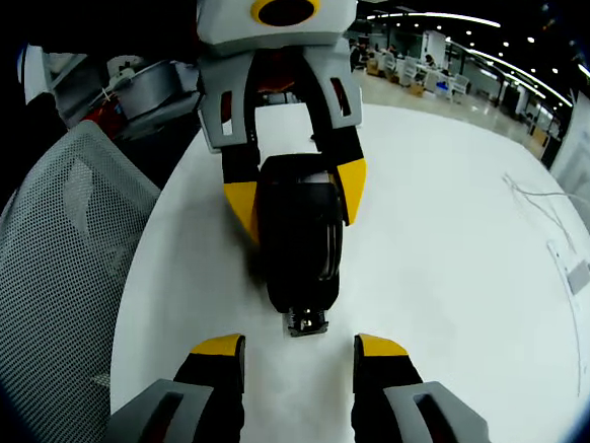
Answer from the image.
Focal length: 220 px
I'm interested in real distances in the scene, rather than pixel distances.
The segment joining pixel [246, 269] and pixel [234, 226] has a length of 5.0 centimetres.
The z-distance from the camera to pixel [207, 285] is 15.9 centimetres.
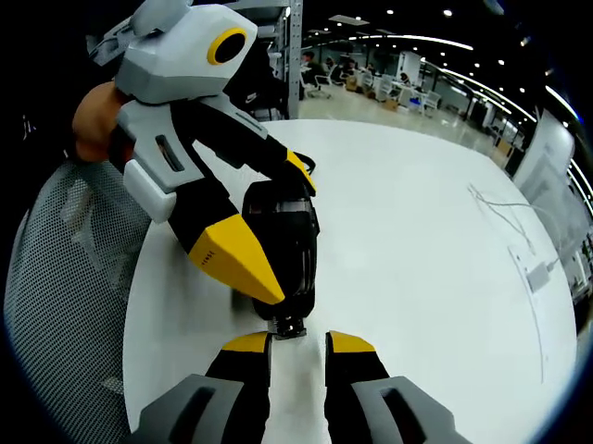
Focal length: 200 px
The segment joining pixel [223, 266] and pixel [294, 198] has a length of 6.2 centimetres.
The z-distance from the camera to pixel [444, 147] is 44.5 centimetres.
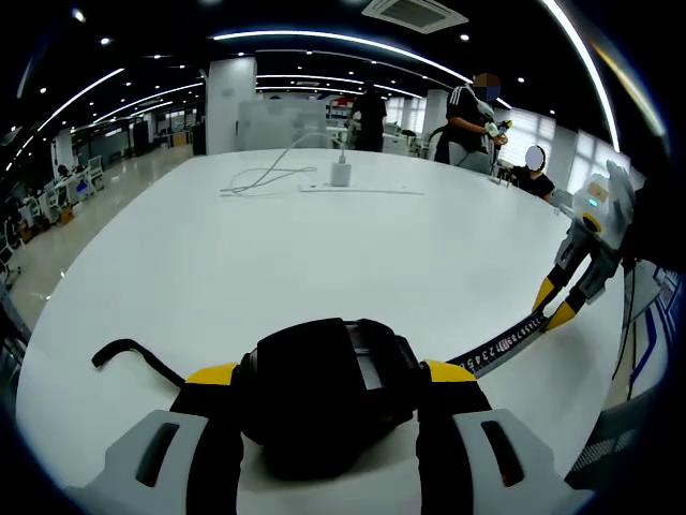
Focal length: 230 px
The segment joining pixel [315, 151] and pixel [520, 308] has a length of 92.2 centimetres.
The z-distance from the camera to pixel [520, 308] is 21.9 centimetres.
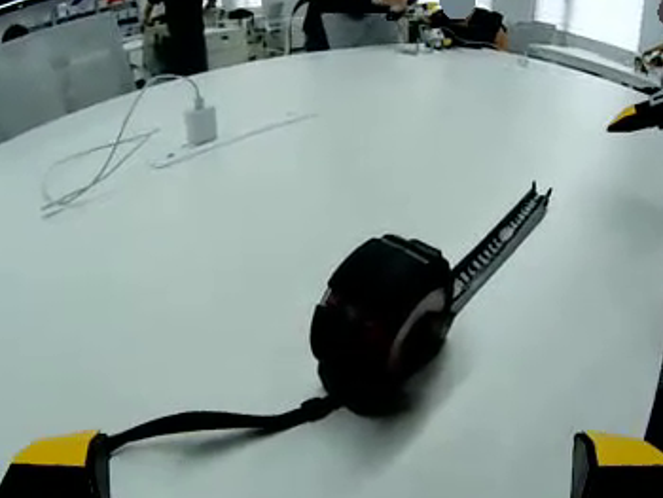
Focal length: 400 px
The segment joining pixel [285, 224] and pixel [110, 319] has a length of 18.2 centimetres.
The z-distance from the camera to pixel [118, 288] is 30.5 centimetres.
